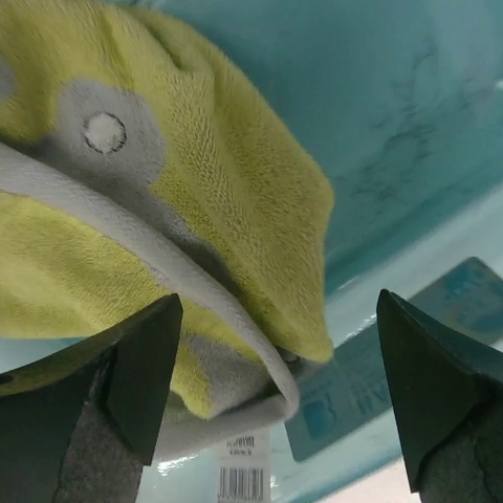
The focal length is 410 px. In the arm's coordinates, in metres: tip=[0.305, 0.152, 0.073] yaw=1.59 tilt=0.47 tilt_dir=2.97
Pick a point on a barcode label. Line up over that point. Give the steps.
Barcode label: pixel (241, 484)
Going straight down, the gripper lands at: (275, 292)
Offset right in the picture ≈ -0.019 m
Offset up in the picture ≈ -0.151 m
Picture right, in the arm's axes = (cos(yaw), sin(yaw)) = (cos(1.59), sin(1.59)) = (-0.019, 1.000)
Picture up, in the arm's axes = (-sin(yaw), cos(yaw)) = (-1.000, -0.019)
Move = offset right · picture right + offset up · picture up = -0.019 · (-0.019, 1.000) + (-0.151) · (-1.000, -0.019) = (0.151, -0.016) m
New position = tip + move = (0.305, 0.152) + (0.151, -0.016) = (0.456, 0.136) m
Length of the move = √(0.151² + (-0.016)²) = 0.152 m
Lined up already (within 0.02 m)? 0.152 ≥ 0.02, so no
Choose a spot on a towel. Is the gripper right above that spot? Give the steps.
Towel: pixel (132, 173)
Going straight down, the gripper lands at: (275, 292)
Offset right in the picture ≈ -0.053 m
Offset up in the picture ≈ 0.042 m
Picture right, in the arm's axes = (cos(yaw), sin(yaw)) = (cos(1.59), sin(1.59)) = (-0.019, 1.000)
Picture up, in the arm's axes = (-sin(yaw), cos(yaw)) = (-1.000, -0.019)
Move = offset right · picture right + offset up · picture up = -0.053 · (-0.019, 1.000) + 0.042 · (-1.000, -0.019) = (-0.041, -0.054) m
New position = tip + move = (0.305, 0.152) + (-0.041, -0.054) = (0.264, 0.098) m
Length of the move = √((-0.041)² + (-0.054)²) = 0.068 m
Lined up (within 0.02 m)? 0.068 ≥ 0.02, so no
